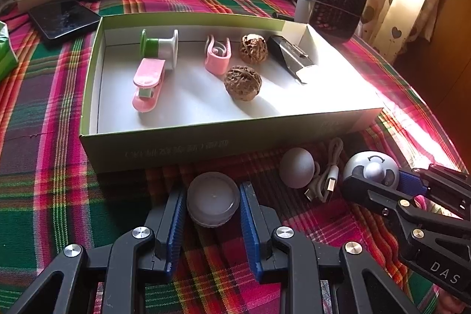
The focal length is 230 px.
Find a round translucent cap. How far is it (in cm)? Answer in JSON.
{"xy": [213, 198], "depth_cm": 11.2}
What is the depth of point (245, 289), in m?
0.10
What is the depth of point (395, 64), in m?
0.75
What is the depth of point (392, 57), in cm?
71.0
